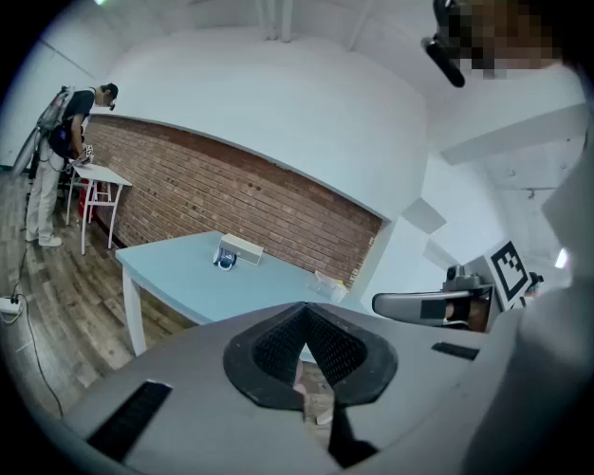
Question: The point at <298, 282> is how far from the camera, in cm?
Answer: roughly 83.7 cm

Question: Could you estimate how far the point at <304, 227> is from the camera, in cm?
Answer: roughly 110.0 cm

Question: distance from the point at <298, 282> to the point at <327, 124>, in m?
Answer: roughly 1.126 m

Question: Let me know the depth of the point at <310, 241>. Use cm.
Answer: roughly 111.5 cm

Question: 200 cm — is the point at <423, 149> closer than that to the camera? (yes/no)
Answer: yes

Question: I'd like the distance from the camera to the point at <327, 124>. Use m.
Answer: roughly 0.875 m

